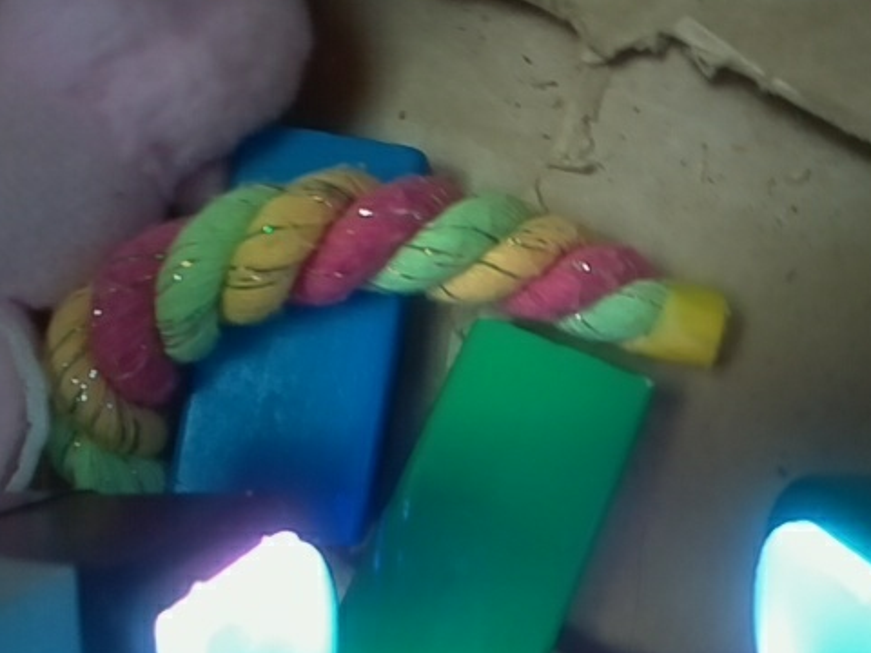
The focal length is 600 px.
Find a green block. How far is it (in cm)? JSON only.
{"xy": [454, 608], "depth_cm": 8.8}
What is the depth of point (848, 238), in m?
0.11
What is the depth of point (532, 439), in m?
0.09
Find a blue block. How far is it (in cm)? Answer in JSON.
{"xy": [285, 412], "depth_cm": 9.6}
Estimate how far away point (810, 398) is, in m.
0.11
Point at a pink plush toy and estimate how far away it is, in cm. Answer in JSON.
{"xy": [140, 37], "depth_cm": 8.0}
